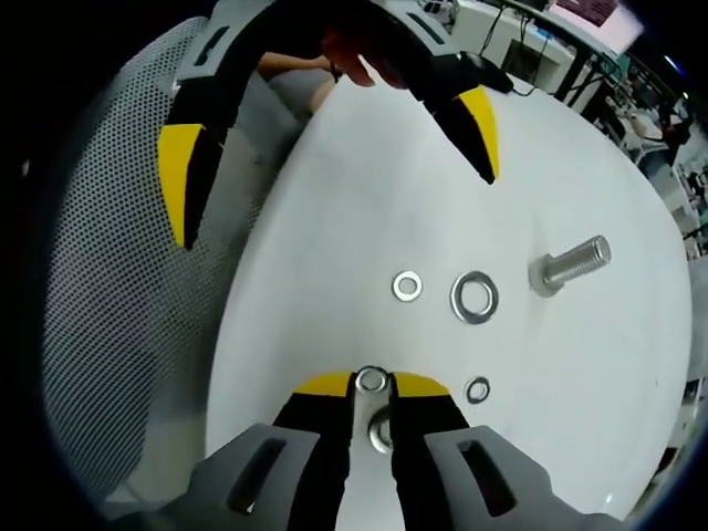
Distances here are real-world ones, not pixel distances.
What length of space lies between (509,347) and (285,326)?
14.8 centimetres

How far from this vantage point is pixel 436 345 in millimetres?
133

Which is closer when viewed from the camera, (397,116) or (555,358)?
(555,358)

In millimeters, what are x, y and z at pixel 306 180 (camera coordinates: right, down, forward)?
(-42, -68, 166)

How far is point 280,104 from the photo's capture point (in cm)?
15.9

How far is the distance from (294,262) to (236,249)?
0.181ft

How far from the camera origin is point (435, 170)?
0.549ft

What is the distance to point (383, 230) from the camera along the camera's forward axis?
15.4 cm

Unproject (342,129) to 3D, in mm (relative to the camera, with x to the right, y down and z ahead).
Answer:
(-18, -124, 182)

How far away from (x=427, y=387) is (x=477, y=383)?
0.066 meters

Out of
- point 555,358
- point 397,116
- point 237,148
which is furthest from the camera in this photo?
point 397,116

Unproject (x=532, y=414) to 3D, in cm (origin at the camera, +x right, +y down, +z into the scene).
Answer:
(12.6, 10.7, 11.5)

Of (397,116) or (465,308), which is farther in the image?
(397,116)

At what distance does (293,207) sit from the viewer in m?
0.160

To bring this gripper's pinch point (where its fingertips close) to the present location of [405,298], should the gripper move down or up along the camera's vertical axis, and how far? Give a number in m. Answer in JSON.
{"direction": "up", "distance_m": 0.045}

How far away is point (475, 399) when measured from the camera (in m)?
0.122

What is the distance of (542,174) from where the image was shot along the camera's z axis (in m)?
0.171

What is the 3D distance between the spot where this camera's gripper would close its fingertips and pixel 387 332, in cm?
2.9

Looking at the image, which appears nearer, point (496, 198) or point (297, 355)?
point (297, 355)

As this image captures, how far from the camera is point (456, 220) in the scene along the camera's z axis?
155 mm

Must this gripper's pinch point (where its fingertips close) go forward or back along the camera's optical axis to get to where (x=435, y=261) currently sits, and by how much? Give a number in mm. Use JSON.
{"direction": "forward", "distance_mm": 22}

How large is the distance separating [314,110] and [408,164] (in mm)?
121

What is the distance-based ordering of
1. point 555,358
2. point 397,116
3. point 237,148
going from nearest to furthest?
point 555,358 < point 237,148 < point 397,116

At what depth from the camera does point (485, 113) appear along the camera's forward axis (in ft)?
0.267

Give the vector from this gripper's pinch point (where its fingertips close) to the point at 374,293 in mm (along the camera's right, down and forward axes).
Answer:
(3, -47, 17)

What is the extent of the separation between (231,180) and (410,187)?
0.456 feet

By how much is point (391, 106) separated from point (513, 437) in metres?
0.307
